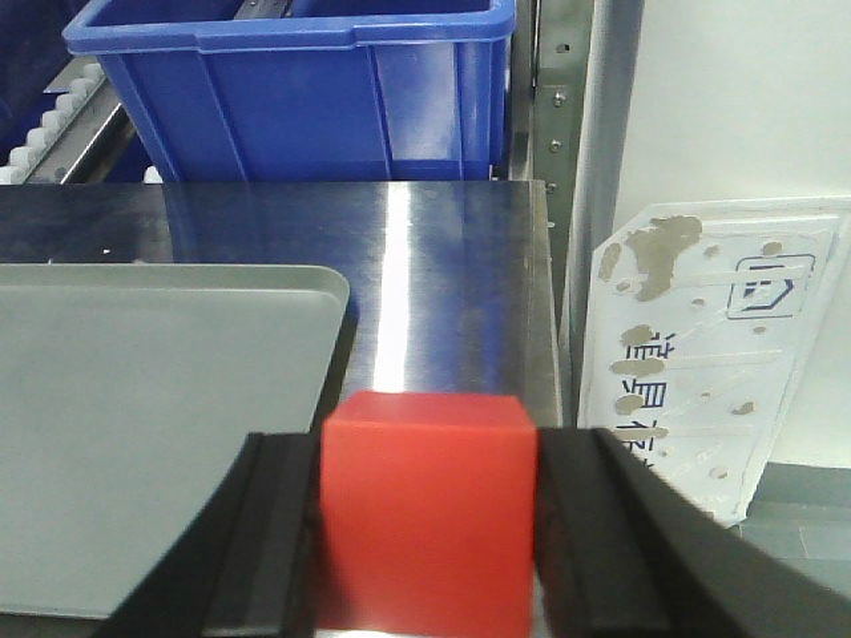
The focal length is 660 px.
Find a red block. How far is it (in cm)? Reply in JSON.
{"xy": [427, 479], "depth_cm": 9.7}
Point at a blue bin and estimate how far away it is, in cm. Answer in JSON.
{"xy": [343, 89], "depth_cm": 52.6}
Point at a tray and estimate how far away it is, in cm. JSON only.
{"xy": [140, 371], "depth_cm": 40.3}
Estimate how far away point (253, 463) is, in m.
0.099
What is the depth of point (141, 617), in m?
0.069
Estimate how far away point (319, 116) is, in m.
0.547
